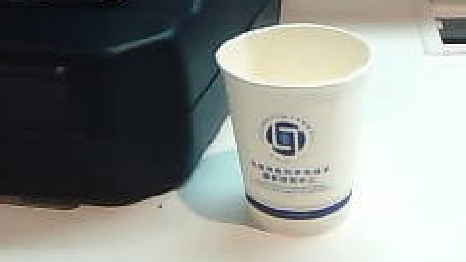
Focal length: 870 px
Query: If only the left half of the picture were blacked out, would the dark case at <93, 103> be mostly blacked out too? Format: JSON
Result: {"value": "yes"}
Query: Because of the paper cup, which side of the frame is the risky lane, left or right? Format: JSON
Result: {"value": "right"}
